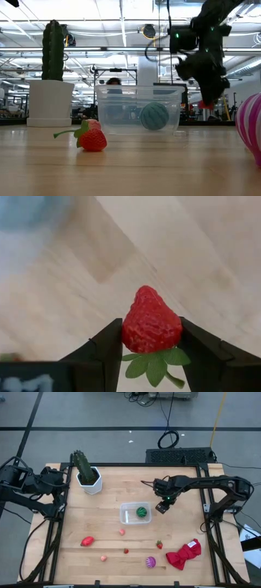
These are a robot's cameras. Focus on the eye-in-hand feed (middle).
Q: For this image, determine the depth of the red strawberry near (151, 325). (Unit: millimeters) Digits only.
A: 84
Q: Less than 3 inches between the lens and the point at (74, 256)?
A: No
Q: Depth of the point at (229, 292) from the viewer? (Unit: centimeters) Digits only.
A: 14.0
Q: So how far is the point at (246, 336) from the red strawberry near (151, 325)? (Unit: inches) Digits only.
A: 4.5
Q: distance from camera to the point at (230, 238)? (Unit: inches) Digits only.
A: 5.0
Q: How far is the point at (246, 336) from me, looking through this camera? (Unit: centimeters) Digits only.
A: 14.9
